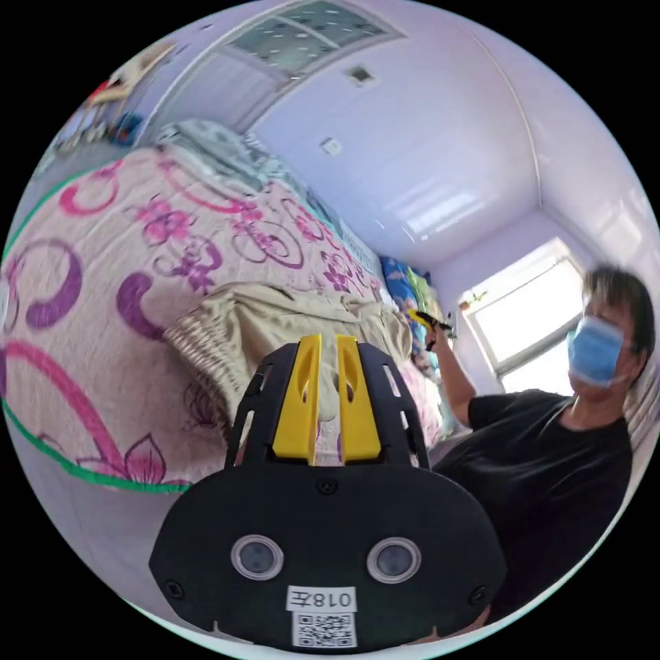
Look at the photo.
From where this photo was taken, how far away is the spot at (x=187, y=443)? The spot at (x=187, y=443) lies at roughly 0.21 m from the camera.
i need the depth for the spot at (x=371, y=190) Measured from the camera, the spot at (x=371, y=190) is 1.68 m away.
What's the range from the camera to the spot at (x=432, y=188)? Looking through the camera, the spot at (x=432, y=188) is about 1.62 m away.
